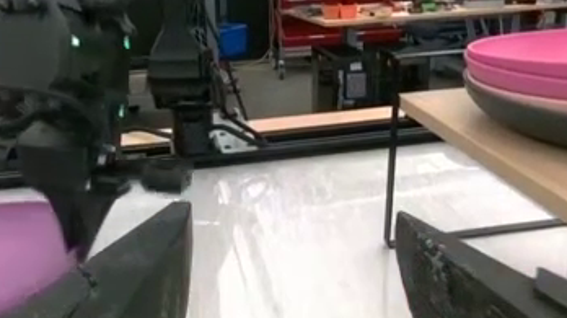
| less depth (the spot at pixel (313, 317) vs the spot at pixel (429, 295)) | the spot at pixel (429, 295) |
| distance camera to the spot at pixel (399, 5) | 3.107 metres |
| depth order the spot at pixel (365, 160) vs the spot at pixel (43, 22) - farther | the spot at pixel (365, 160) |
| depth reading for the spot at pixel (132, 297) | 0.067 metres |
